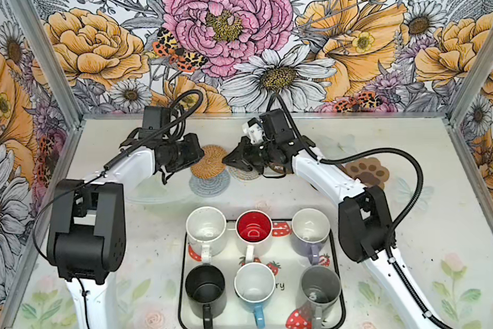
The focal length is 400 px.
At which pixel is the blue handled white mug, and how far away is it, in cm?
(254, 283), 85.9 cm
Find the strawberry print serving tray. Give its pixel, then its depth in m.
(278, 290), 0.892 m
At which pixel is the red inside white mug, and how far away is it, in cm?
(254, 228), 96.5 cm
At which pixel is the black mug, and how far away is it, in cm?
(205, 288), 87.5 cm
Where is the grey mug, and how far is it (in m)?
(321, 286), 0.851 m
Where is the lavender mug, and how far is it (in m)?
(310, 229), 0.969 m
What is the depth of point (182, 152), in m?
0.913
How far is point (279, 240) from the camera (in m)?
0.968
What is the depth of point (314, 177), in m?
0.837
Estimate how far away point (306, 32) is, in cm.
107.4
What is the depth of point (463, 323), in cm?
84.9
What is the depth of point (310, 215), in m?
0.918
